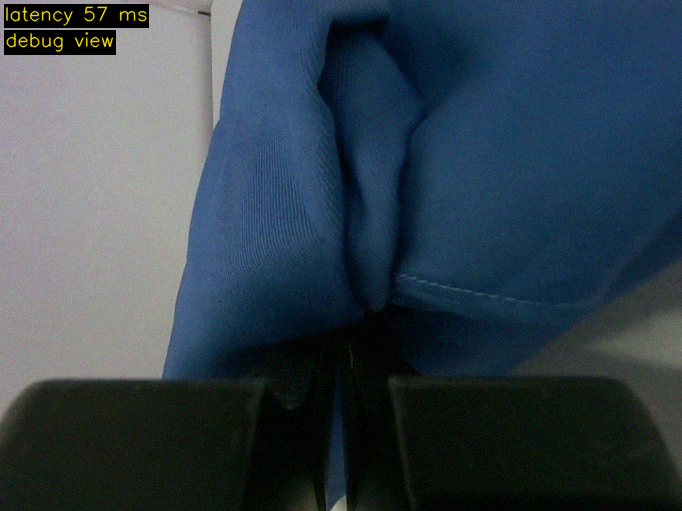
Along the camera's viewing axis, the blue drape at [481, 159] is 0.09 metres out.
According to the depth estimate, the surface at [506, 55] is 0.09 metres from the camera.
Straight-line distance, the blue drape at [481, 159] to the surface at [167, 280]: 0.65 metres.
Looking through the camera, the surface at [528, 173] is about 0.08 metres away.
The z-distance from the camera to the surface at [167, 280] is 0.66 metres.
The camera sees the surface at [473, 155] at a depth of 0.09 metres.
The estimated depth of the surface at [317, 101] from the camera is 0.09 metres.
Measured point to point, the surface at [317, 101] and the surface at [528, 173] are 0.05 metres apart.
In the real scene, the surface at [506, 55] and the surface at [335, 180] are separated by 0.05 metres, point to point.
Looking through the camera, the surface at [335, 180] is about 0.09 metres away.
